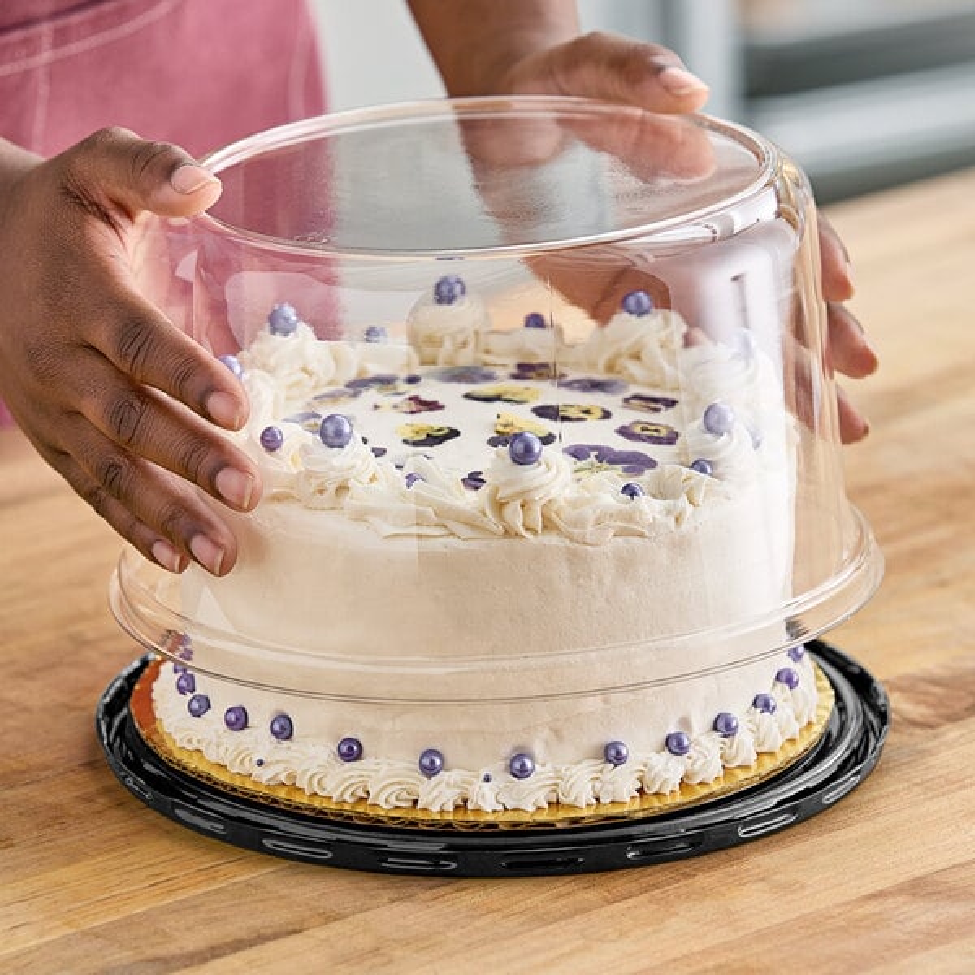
How much distance lies between the cake at x=501, y=572 and the gold cake board at x=470, y=814, point to point? Use mm. -> About 89 mm apart.
Estimate how far the black plastic tray at x=512, y=849 lies from the clear plastic dome lid at x=509, y=403 in the physical scene. Use mm. -> They're about 173 mm apart.
Along the viewing direction, how far away is the cake at x=501, y=572? Use mm. -> It's about 1002 mm away.
distance camera the clear plastic dome lid
Use mm. -> Approximately 1080 mm.
Between pixel x=540, y=762 and the piped frosting rosette at x=525, y=488, what's the distance? Use mm. -> Around 102 mm, point to point.
What depth does the camera see the black plastic tray at? Use mm. -> The depth is 1007 mm.
I'd like to know the distance between pixel x=319, y=548 and pixel x=533, y=597. Use mm. -> They're about 79 mm apart.
What's the camera's distance to the piped frosting rosette at x=525, y=488? Use mm. -> The piped frosting rosette at x=525, y=488 sits about 995 mm away.
